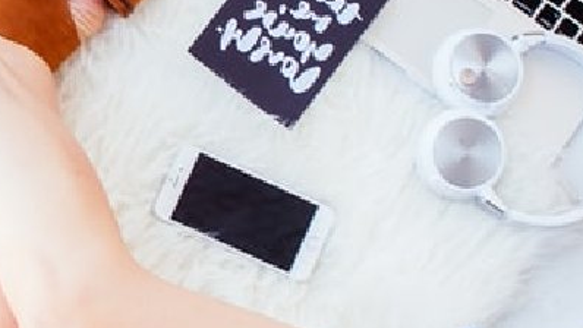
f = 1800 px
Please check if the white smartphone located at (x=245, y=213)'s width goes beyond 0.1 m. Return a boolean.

false

